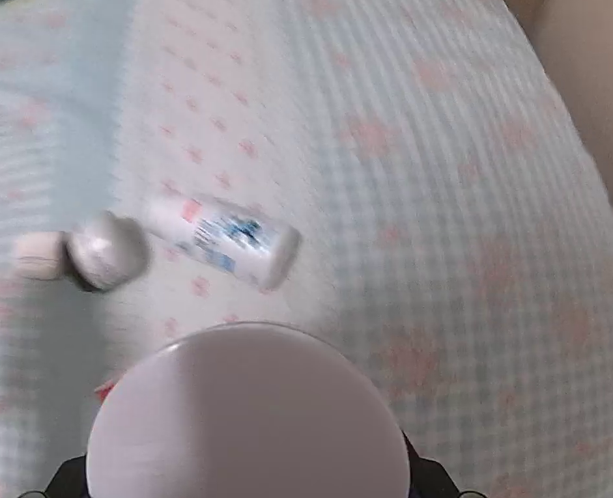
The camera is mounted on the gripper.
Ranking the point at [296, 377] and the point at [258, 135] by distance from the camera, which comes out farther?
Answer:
the point at [258, 135]
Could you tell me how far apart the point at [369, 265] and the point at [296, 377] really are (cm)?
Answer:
22.9 cm
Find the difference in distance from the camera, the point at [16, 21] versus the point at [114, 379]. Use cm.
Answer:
14.8 cm
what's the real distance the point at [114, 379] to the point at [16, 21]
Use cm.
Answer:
53.9 cm
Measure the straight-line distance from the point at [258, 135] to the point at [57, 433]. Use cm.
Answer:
28.9 cm
